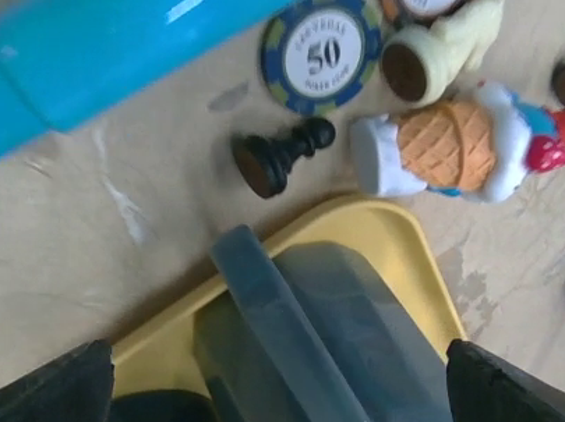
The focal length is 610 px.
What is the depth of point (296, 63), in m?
0.185
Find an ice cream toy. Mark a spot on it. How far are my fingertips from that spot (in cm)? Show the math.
Where the fingertips would meet: pixel (275, 383), depth ≈ 14.8 cm
Ice cream toy: pixel (462, 148), depth ≈ 19.5 cm
Ahead = object depth − fingertip depth = 19.5 − 14.8 = 4.7 cm
Right of the fingertips ≈ 6.0 cm
Down from the fingertips ≈ -6.7 cm
Total distance = √(ahead² + right² + down²) = √(4.7² + 6.0² + (-6.7)²) = 10.1 cm
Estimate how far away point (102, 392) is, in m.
0.135
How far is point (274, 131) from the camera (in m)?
0.199
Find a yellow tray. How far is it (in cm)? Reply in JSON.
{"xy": [368, 224], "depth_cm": 23.6}
